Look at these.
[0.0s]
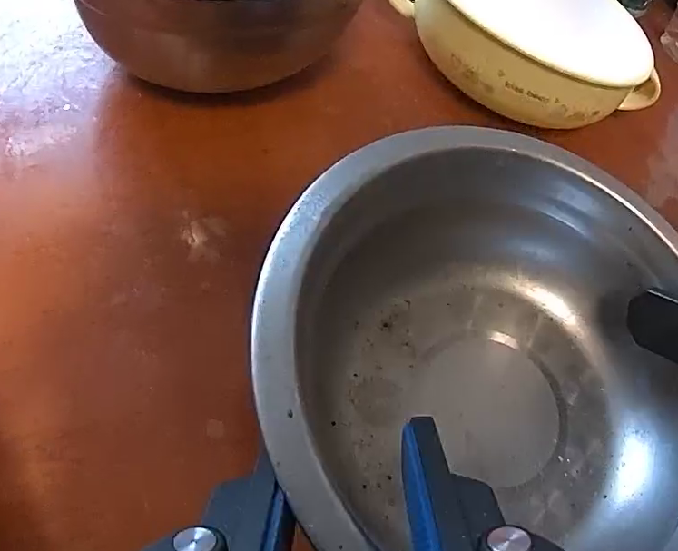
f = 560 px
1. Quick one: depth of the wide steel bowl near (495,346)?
About 6.7 inches.
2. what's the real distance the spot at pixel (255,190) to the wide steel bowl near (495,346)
About 3.7 inches.
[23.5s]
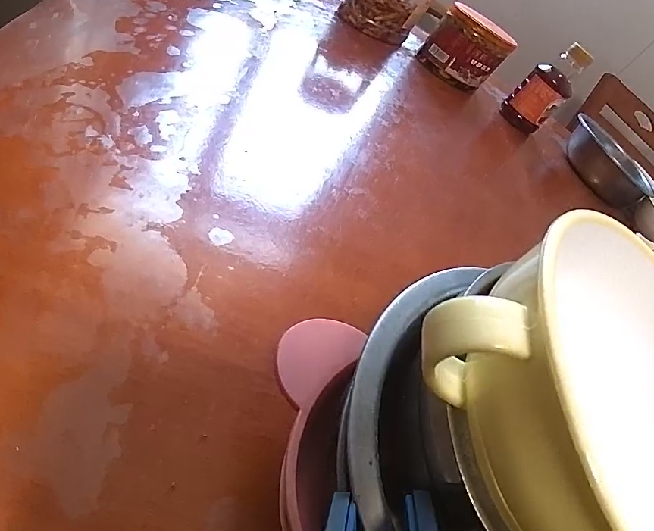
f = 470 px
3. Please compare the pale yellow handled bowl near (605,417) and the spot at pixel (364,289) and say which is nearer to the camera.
The pale yellow handled bowl near (605,417).
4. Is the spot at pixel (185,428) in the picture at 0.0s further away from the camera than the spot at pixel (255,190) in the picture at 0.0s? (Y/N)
N.
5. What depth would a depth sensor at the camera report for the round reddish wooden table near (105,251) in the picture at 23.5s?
About 7.8 inches.
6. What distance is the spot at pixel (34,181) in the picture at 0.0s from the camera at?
About 6.7 inches.
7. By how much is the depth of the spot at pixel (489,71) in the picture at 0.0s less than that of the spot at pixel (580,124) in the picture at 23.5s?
15.6 inches.
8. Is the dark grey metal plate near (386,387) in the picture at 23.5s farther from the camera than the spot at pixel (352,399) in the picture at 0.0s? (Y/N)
N.
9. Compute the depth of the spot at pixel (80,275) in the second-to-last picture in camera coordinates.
About 6.2 inches.
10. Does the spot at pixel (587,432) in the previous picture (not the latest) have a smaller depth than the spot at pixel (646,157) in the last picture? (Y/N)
Y.
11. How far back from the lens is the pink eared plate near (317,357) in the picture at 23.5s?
About 7.1 inches.
